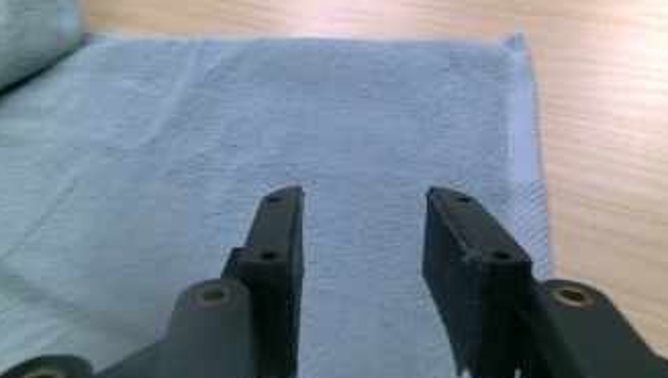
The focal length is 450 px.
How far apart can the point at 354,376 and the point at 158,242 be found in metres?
0.12

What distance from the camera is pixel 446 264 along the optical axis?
89mm

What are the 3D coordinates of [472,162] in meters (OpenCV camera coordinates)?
(0.071, -0.014, 0.230)

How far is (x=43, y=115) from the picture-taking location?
31.3cm

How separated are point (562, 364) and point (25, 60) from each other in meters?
0.40

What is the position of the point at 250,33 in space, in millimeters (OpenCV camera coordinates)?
(-63, -117, 335)

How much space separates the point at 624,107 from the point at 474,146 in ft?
0.27

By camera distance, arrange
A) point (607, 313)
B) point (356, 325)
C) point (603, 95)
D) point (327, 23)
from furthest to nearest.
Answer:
point (327, 23)
point (603, 95)
point (356, 325)
point (607, 313)

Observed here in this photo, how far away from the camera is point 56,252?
236 millimetres

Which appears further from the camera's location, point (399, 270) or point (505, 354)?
point (399, 270)

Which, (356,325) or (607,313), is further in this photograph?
(356,325)

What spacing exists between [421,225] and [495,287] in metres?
0.14

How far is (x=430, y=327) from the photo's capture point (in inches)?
7.12

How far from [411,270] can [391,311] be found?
0.81 inches

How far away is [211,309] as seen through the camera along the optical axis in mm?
65

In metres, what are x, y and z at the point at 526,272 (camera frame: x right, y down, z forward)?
(0.031, 0.014, 0.073)

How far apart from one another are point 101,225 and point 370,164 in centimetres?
15.2

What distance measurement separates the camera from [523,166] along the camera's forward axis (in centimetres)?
22.3

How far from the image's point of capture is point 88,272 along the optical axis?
0.737 feet

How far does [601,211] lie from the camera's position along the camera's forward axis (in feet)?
0.66

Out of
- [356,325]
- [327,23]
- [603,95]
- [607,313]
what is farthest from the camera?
[327,23]

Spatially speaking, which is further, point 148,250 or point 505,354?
point 148,250

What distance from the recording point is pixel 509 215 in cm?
20.7
